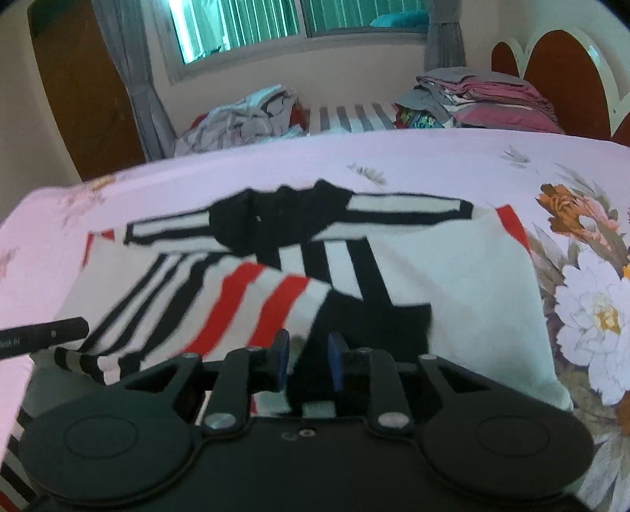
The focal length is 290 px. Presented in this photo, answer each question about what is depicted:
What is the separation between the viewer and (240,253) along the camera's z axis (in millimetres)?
262

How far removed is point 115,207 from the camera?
1.315ft

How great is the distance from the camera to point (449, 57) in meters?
1.229

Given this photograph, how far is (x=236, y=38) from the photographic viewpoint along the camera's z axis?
1.390 metres

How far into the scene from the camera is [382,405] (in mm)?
63

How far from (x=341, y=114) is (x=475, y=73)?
2.566ft

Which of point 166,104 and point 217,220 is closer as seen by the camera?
point 217,220

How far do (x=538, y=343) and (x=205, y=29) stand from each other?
214.5 centimetres

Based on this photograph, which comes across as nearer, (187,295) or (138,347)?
(138,347)

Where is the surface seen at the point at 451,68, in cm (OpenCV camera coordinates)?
(56.9, -80.4, 86.7)

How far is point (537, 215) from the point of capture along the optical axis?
0.781 ft

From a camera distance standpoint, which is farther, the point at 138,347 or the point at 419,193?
the point at 419,193

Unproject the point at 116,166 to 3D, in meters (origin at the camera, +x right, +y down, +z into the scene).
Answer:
(-1.482, -0.790, 1.794)

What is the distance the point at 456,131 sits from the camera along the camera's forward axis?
1.282 ft

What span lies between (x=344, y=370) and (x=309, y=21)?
192.9 cm

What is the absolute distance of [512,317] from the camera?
154 millimetres

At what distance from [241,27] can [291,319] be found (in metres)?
1.969

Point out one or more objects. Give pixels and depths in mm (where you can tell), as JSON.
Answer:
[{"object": "small white garment", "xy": [464, 275], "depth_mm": 187}, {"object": "brown headboard", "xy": [562, 79]}, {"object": "pink bed sheet", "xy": [413, 157], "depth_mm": 345}]
